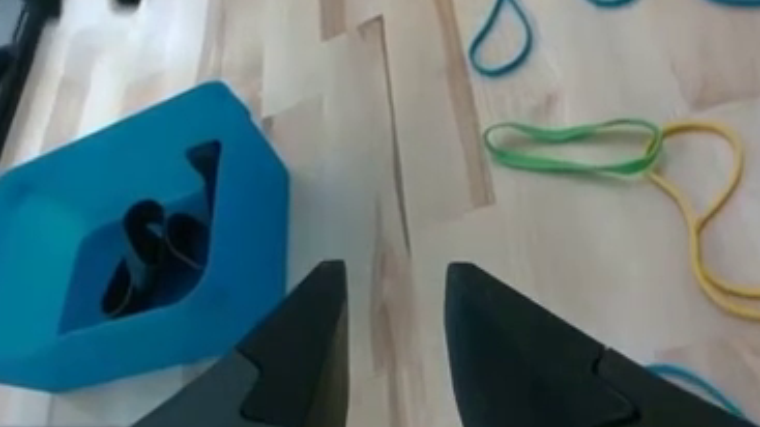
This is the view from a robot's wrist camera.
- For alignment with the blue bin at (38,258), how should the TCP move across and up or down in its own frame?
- 198 millimeters left, 136 millimeters down
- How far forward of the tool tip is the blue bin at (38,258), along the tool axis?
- around 277 millimeters
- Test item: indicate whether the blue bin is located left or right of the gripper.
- left
